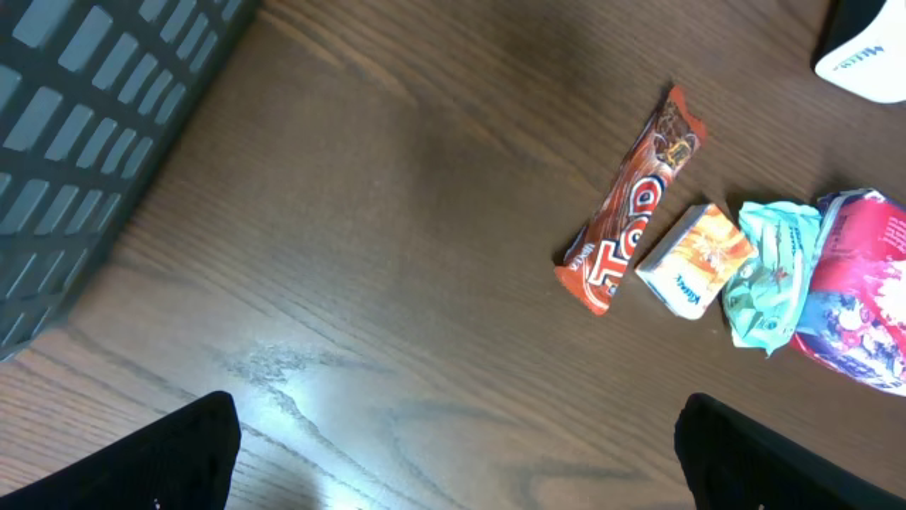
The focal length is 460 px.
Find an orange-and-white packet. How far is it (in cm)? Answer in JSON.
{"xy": [589, 274], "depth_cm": 32.7}
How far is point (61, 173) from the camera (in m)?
0.202
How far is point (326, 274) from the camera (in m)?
0.323
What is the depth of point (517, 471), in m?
0.342
